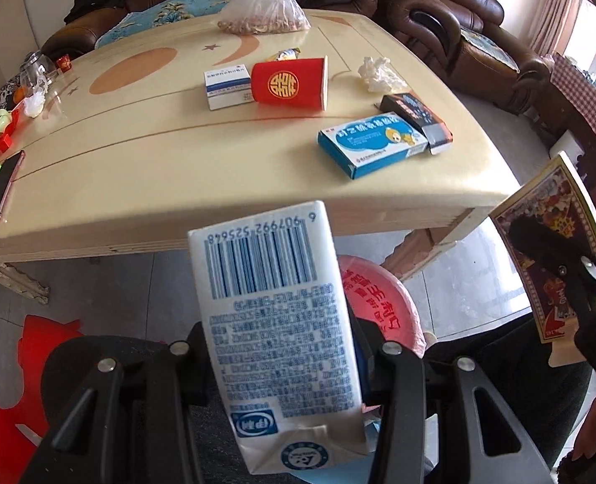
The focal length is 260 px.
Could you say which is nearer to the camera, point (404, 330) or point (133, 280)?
point (404, 330)

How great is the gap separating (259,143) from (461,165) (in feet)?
0.83

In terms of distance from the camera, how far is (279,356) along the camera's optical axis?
0.206 ft

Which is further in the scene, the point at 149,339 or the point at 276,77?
the point at 149,339

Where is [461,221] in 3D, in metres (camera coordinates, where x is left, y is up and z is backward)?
(-0.254, 0.030, -0.339)

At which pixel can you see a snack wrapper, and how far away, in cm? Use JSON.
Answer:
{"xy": [288, 54], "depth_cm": 32.2}

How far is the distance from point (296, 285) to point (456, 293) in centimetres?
80.7

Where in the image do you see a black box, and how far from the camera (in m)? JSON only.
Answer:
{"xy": [417, 116], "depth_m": 0.260}

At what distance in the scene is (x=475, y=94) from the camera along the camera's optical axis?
3.987ft

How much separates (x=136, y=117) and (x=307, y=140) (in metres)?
0.24

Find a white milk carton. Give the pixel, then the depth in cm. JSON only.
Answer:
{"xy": [271, 303], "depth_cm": 6.5}

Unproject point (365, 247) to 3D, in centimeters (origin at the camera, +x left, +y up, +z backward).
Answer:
(-19.8, -1.7, -73.3)

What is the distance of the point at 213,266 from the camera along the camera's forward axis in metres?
0.07

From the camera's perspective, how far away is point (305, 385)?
2.43 inches

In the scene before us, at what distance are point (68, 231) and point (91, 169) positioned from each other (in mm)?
84

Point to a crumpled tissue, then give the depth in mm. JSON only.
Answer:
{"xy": [379, 74], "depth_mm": 310}

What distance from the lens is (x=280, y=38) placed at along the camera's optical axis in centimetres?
41.2

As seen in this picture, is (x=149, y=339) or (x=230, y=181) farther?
(x=149, y=339)

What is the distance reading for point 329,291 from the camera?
0.216 feet

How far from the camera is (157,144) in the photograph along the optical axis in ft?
0.83

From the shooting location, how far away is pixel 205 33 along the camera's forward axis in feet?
1.44

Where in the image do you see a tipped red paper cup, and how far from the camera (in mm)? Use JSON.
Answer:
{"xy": [290, 83], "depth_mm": 242}

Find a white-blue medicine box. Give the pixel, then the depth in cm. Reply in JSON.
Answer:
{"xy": [225, 89], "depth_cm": 27.0}
